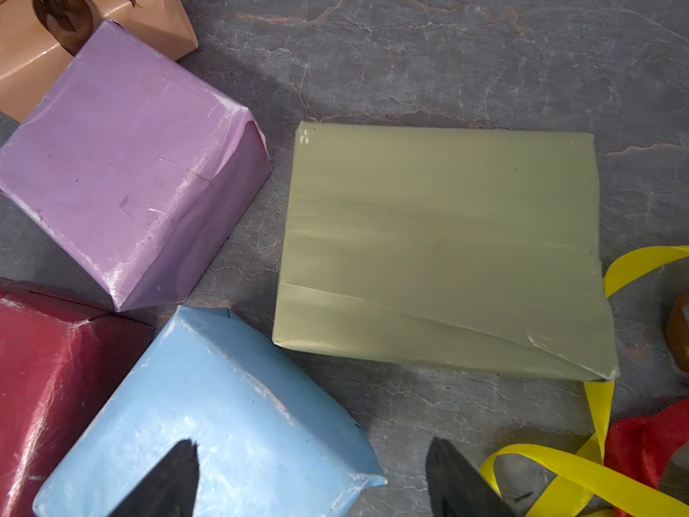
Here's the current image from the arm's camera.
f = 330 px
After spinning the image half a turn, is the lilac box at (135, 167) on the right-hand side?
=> Yes
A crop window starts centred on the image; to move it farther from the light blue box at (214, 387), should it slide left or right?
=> Right
